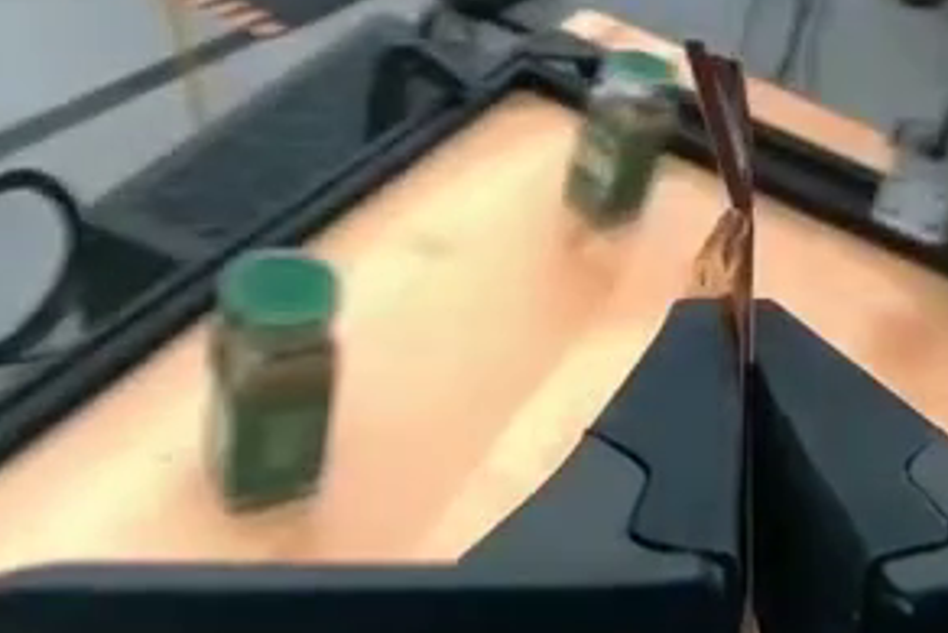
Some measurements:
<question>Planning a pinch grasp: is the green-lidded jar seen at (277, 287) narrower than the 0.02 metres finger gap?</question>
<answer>No</answer>
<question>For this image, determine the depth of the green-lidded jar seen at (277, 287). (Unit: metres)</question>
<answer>0.40</answer>
